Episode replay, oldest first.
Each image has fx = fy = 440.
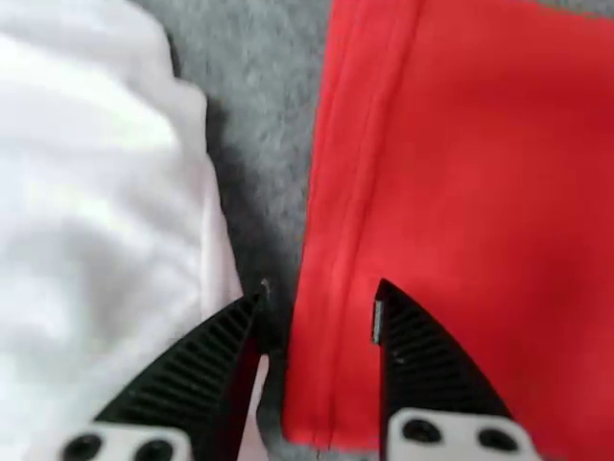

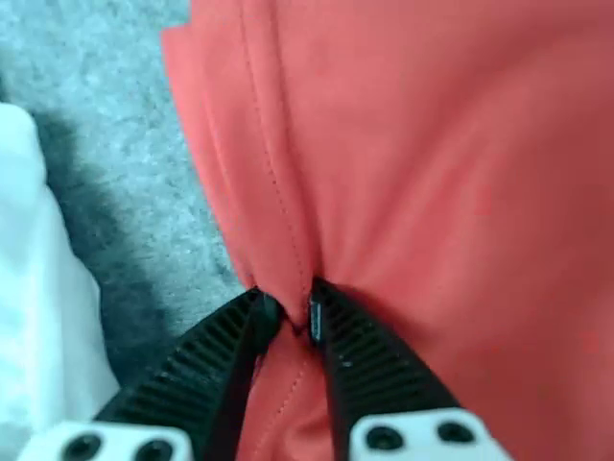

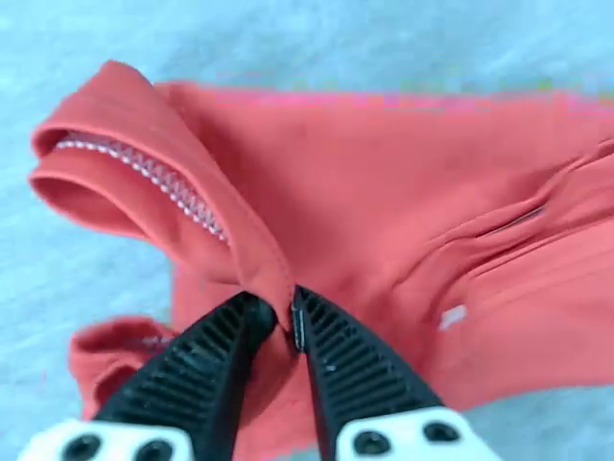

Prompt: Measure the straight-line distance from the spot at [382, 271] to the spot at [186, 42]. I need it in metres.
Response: Straight line: 0.123 m.

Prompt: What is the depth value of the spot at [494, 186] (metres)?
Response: It's 0.168 m away.

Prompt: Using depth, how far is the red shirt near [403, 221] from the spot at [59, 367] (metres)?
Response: 0.151 m

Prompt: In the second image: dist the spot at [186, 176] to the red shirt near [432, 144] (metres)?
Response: The distance is about 0.072 m.

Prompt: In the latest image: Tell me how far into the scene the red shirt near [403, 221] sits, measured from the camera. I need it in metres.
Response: Estimated at 0.167 m.

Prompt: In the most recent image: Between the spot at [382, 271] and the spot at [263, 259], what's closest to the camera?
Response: Closer: the spot at [263, 259]

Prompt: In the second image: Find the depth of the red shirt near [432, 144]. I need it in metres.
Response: Somewhere near 0.121 m.

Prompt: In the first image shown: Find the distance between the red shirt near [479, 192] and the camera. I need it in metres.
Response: 0.148 m.

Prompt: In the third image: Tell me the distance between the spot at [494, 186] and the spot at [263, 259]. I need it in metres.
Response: My estimate is 0.099 m.

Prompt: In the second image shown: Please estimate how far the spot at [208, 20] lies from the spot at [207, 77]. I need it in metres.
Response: Close to 0.015 m.

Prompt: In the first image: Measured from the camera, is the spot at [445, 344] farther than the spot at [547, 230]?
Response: no

